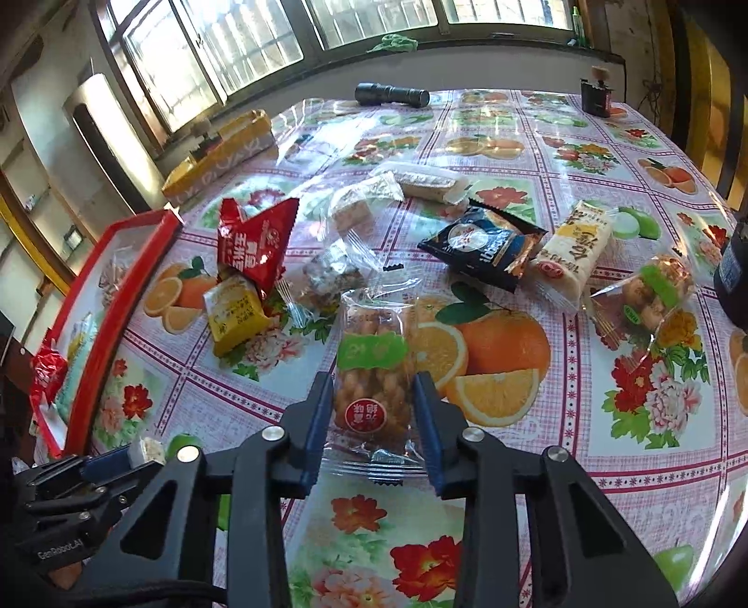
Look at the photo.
1. If I drag the cream rice cracker packet located at 575,248 straight toward the fried twist packet located at 372,360, which way does it move in the image, right or left?
left
2. From the camera's view, does putting your hand on the left side of the cream rice cracker packet located at 575,248 and pushing move the cream rice cracker packet located at 575,248 toward the black flashlight?
no
3. Is a leftward move in the image the correct choice for getting from the black flashlight to the yellow cake packet located at 234,314?
yes
4. If the fried twist packet located at 372,360 and the yellow cake packet located at 234,314 were slid sideways until both sat on one line of sight from the camera, which would block the view of the other, the fried twist packet located at 372,360 or the yellow cake packet located at 234,314?
the fried twist packet
5. Would sliding the fried twist packet located at 372,360 a little rightward in the image bring it nearer to the yellow cake packet located at 234,314?
no
